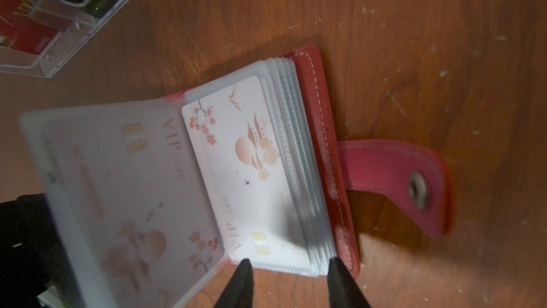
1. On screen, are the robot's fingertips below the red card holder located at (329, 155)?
yes
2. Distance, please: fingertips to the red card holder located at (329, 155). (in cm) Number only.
4.9
